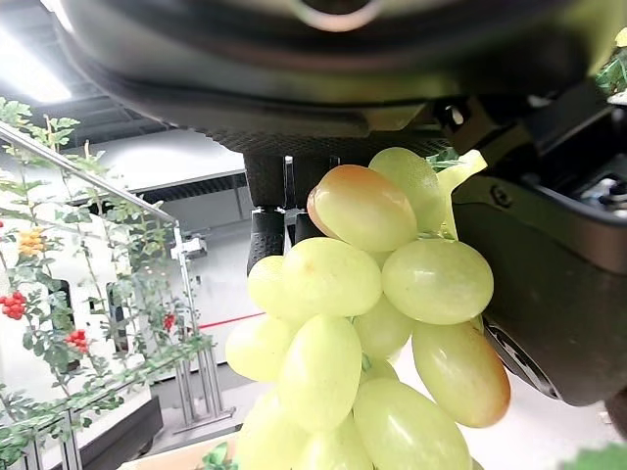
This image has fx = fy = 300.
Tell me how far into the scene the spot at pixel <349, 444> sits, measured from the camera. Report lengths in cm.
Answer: 7.3
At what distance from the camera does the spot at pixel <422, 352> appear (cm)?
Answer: 8.0
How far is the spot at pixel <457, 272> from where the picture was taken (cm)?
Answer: 6.8
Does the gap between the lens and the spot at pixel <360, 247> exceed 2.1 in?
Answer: Yes
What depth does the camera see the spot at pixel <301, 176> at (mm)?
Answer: 127
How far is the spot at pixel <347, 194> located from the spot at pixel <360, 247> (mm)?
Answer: 15
